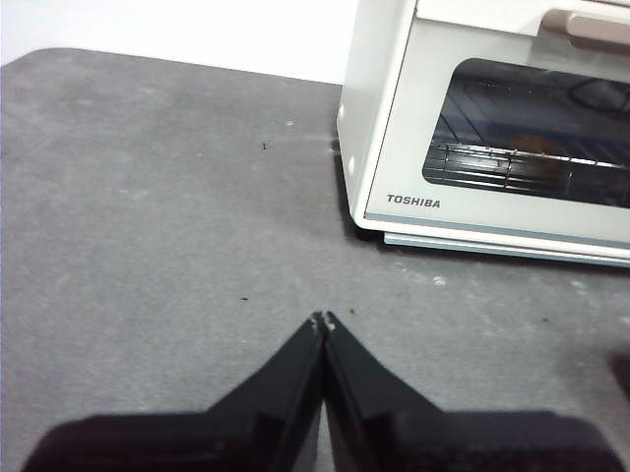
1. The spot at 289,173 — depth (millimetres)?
457 millimetres
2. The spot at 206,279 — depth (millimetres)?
309 millimetres
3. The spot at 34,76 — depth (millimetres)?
567 millimetres
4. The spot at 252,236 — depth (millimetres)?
358 millimetres
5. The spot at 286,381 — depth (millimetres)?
89 millimetres
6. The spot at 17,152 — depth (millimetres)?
407 millimetres
